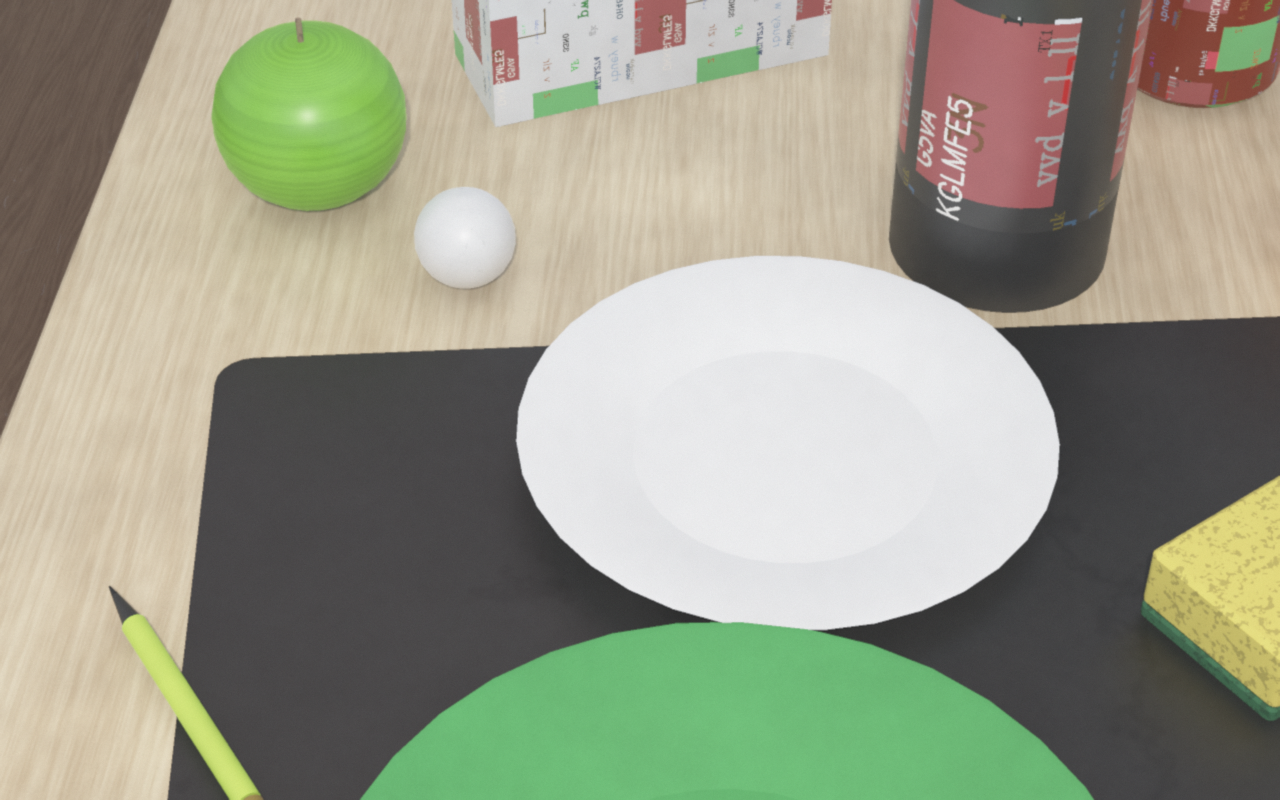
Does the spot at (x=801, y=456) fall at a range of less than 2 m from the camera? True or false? true
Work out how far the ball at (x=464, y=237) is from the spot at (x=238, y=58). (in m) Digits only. 0.122
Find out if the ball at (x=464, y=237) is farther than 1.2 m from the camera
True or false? false
